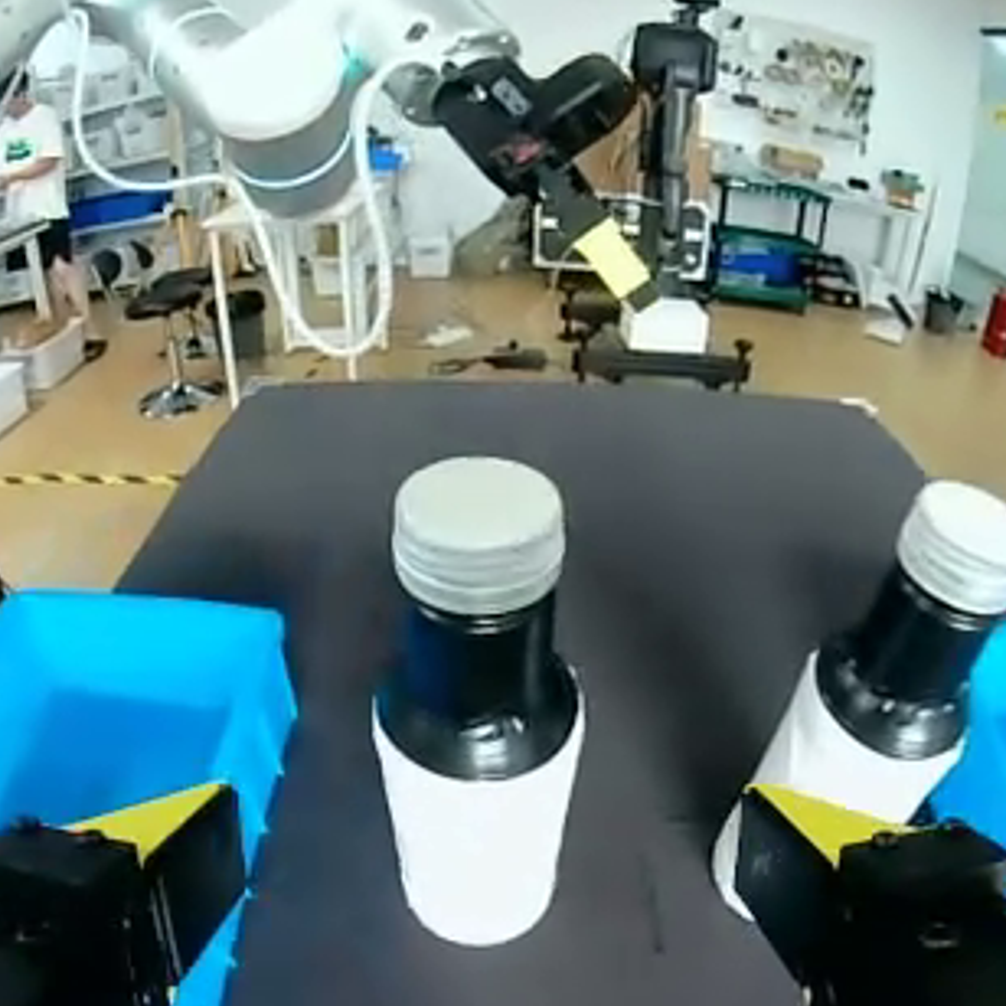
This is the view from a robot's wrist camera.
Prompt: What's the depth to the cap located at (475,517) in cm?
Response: Approx. 15.0 centimeters.

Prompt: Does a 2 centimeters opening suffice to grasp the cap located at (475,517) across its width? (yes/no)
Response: No.

